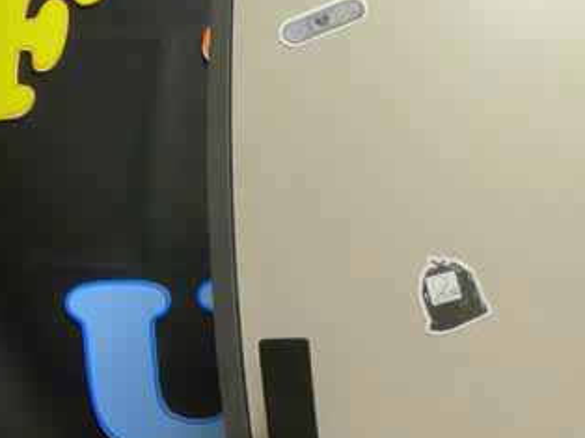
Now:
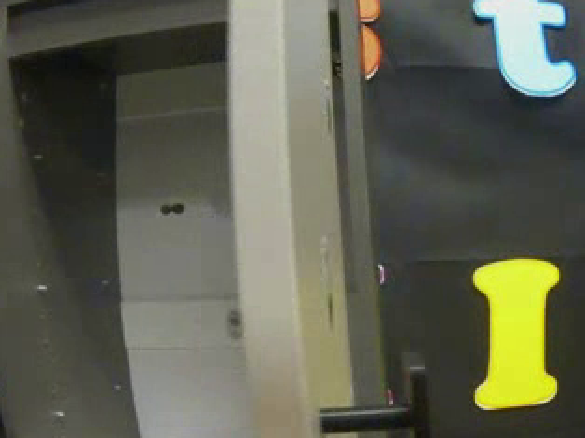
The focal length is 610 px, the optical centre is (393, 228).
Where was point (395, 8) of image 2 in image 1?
out of view
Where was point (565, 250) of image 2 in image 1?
out of view
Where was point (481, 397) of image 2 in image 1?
out of view
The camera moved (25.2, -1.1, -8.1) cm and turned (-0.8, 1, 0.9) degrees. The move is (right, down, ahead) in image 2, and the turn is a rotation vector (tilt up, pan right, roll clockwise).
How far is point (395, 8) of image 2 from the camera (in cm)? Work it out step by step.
Same point in image 1: out of view, so can't triangulate
Depth by eye ≈ 102.2 cm
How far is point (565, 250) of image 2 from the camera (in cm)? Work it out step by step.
Same point in image 1: out of view, so can't triangulate
Depth by eye ≈ 104.7 cm
